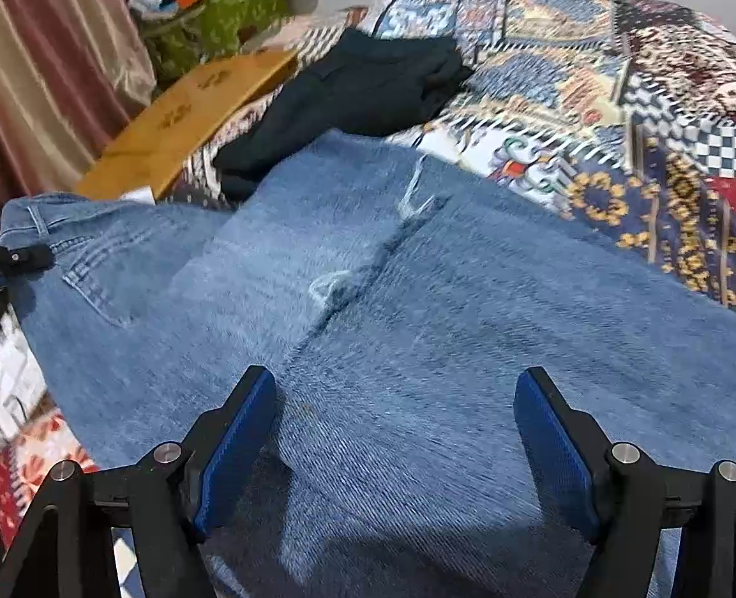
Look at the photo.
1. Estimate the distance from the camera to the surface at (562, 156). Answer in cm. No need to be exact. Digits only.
22
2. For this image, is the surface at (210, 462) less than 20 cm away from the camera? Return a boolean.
true
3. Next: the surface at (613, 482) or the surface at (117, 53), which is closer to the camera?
surface at (613, 482)
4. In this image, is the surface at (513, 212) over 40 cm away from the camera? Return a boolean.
false
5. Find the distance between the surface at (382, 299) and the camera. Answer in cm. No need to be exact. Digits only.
15
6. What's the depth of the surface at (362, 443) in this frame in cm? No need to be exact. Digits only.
11
